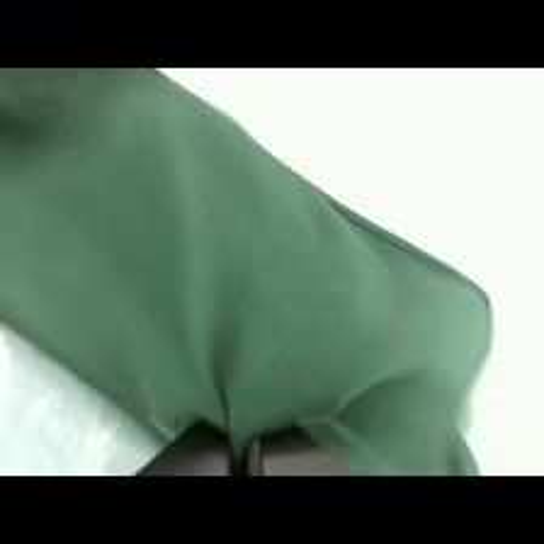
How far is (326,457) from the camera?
0.140 metres

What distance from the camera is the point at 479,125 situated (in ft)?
1.276

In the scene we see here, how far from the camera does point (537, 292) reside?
1.219ft

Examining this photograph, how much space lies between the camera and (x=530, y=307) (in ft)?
1.221

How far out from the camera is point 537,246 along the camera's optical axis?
14.71 inches

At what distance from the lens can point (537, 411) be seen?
1.205ft

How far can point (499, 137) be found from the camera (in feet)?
1.261

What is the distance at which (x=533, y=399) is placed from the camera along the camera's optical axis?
36.8 cm

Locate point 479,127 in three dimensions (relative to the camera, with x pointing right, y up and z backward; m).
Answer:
(0.169, 0.122, -0.389)

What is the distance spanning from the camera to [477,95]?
0.389m

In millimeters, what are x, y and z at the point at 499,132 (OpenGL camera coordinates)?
(181, 117, -384)
